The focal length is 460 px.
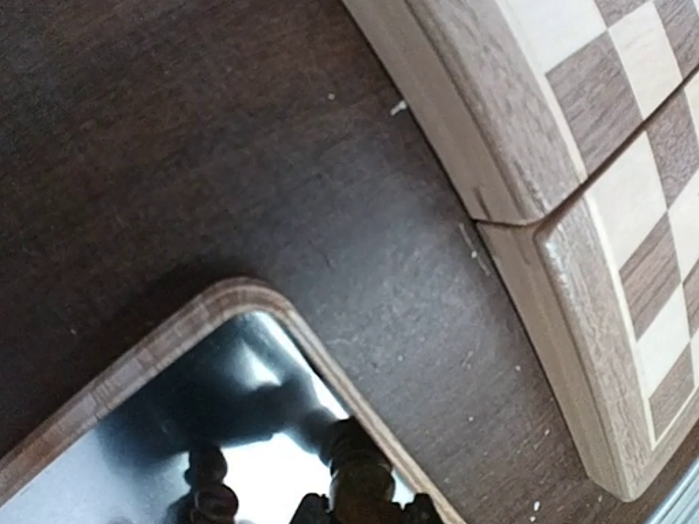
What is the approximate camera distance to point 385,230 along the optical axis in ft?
0.37

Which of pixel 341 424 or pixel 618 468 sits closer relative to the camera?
pixel 341 424

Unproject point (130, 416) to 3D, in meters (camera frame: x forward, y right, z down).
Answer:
(0.091, -0.049, 0.034)

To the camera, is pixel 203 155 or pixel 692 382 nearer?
pixel 203 155

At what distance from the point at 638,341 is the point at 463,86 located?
0.318ft

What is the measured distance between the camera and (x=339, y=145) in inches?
4.12

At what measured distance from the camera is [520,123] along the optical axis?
0.09 m

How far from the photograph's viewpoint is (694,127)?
11.9 centimetres

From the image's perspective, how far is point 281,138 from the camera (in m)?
0.10

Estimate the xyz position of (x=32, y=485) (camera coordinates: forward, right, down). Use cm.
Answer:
(8.6, -7.9, 5.4)

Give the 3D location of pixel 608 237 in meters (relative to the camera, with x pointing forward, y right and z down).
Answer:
(0.108, 0.068, -0.007)

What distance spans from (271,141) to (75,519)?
4.21 inches

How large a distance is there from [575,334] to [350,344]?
0.06 meters

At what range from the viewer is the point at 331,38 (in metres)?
0.10

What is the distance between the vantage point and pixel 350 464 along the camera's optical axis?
9.6cm

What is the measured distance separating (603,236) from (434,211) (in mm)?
46

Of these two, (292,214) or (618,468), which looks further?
(618,468)

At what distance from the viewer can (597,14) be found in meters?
0.10

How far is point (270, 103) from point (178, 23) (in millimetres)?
28

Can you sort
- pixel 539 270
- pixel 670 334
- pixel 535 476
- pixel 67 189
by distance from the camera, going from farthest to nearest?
pixel 535 476
pixel 670 334
pixel 539 270
pixel 67 189

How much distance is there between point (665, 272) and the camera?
12.3 centimetres

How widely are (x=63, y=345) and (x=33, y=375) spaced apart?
11 mm

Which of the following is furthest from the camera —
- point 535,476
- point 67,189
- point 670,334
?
point 535,476
